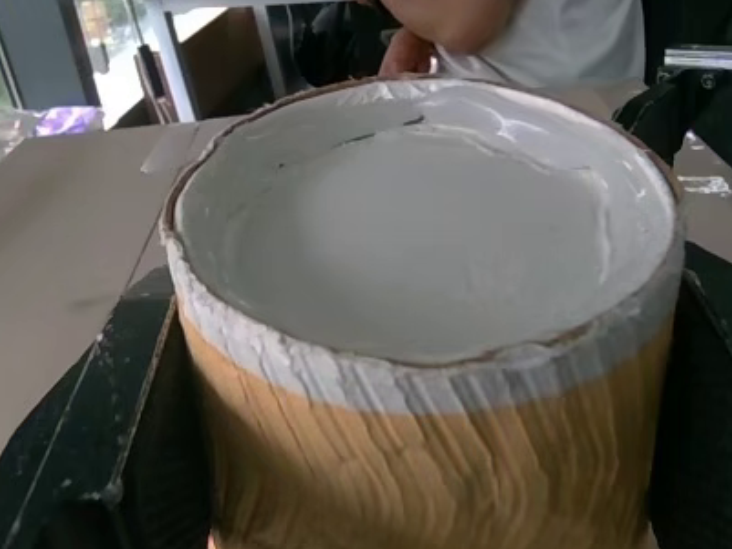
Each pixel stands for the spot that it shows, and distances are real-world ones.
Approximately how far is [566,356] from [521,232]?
0.071 ft

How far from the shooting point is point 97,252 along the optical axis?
1.510ft

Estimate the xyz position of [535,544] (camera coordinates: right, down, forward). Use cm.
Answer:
(1.6, 2.5, 6.9)

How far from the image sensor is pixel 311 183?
8.8 centimetres

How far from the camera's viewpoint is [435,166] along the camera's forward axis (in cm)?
8.9

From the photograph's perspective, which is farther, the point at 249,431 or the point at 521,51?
the point at 521,51

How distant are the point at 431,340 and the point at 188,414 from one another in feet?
0.091

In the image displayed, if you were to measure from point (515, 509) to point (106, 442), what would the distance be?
0.036 m

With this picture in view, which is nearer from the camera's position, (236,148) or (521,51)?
(236,148)

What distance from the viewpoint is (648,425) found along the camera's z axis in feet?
0.241

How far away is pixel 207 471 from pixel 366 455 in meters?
0.024

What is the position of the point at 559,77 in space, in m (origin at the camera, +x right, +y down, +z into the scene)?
(0.269, -0.275, 0.991)

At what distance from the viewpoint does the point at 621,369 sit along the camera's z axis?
65mm

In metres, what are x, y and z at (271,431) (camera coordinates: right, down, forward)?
(-0.009, 0.014, 0.066)

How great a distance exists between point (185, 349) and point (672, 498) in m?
0.053

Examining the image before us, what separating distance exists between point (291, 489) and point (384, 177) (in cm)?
3.9

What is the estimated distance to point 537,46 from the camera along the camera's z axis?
3.221ft

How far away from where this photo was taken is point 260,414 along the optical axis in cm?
6.6

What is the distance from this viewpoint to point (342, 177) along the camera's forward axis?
89 millimetres

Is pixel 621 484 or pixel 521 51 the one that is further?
pixel 521 51

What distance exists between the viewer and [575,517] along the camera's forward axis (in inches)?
2.73
